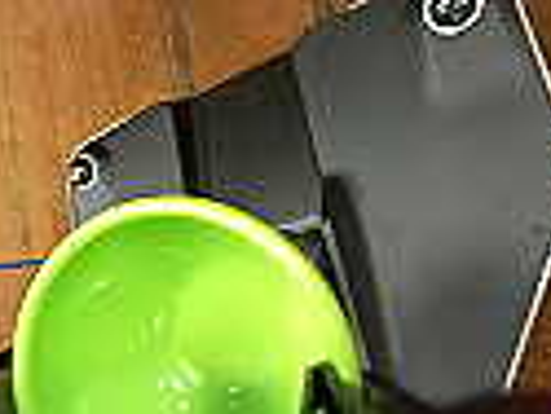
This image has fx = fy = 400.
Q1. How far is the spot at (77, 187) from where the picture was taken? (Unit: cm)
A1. 64.4 cm

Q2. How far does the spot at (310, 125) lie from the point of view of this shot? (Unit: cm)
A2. 47.6 cm

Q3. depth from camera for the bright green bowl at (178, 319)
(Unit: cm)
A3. 16.3 cm

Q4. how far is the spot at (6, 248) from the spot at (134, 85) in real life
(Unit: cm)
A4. 60.7 cm

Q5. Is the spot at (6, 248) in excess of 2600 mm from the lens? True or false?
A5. false

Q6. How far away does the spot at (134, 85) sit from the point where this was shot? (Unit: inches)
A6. 36.9 in

